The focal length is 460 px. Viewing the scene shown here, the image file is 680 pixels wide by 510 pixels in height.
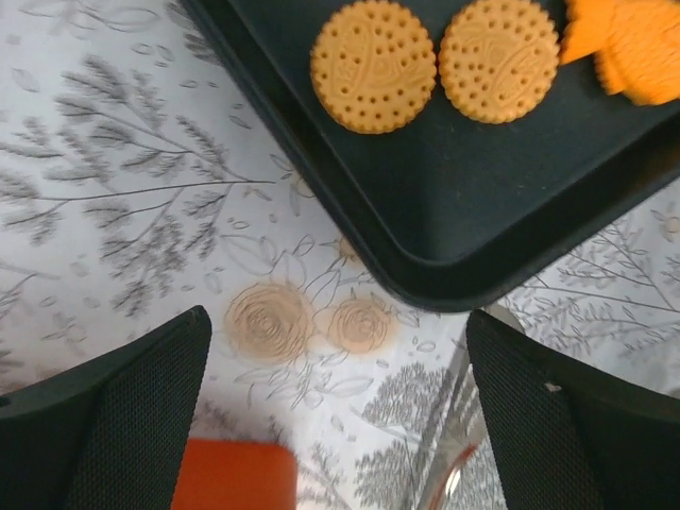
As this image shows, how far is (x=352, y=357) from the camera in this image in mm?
212

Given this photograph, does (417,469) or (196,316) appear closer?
(196,316)

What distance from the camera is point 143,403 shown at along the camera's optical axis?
10.0cm

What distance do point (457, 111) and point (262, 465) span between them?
0.175 metres

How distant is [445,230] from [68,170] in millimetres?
159

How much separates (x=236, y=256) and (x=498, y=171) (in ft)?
0.390

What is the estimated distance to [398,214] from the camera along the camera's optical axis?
0.643ft

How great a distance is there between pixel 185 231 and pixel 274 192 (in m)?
0.041

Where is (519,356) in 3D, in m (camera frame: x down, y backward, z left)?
(0.024, -0.106, -0.042)

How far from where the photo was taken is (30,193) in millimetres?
188

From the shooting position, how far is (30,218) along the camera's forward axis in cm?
19.0

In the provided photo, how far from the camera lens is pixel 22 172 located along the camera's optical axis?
0.186 m

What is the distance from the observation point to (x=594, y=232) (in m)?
0.195

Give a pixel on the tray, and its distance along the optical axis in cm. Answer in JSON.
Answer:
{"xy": [489, 191], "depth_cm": 19.7}

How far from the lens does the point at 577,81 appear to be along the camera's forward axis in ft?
0.620

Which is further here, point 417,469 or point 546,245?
point 417,469

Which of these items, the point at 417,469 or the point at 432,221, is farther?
the point at 417,469

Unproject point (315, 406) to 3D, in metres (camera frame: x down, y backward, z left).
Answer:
(0.072, -0.216, 0.012)
